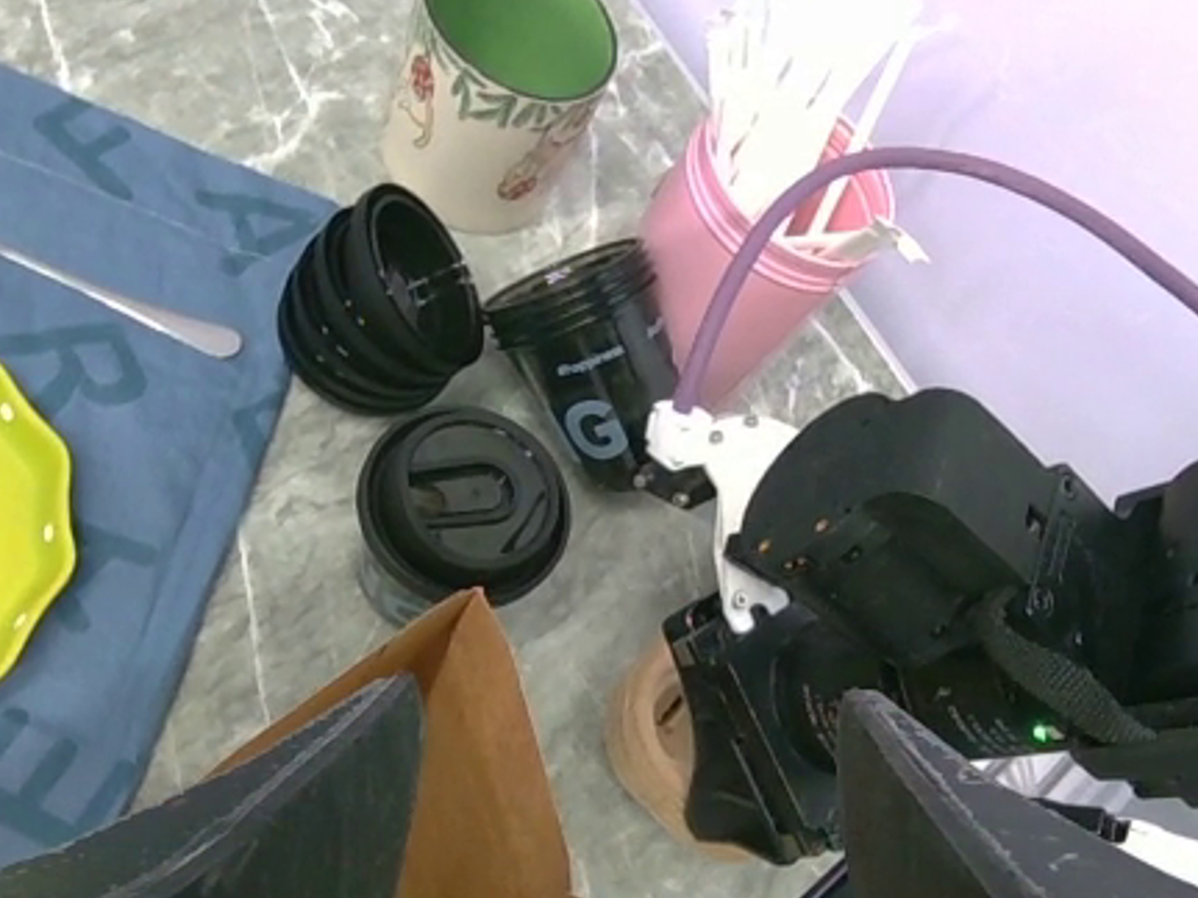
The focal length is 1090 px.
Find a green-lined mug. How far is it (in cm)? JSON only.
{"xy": [460, 145], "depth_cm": 55.6}
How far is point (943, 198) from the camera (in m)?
0.689
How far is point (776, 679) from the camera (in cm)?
37.2
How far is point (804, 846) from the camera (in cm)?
38.0
